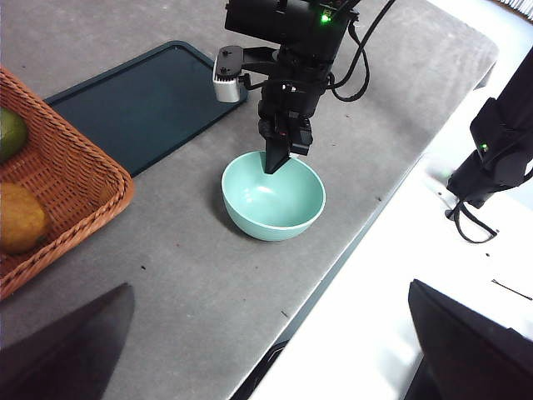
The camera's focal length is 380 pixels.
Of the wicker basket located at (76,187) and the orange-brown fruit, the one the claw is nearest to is the orange-brown fruit.
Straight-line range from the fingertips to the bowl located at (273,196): thirty-six centimetres.
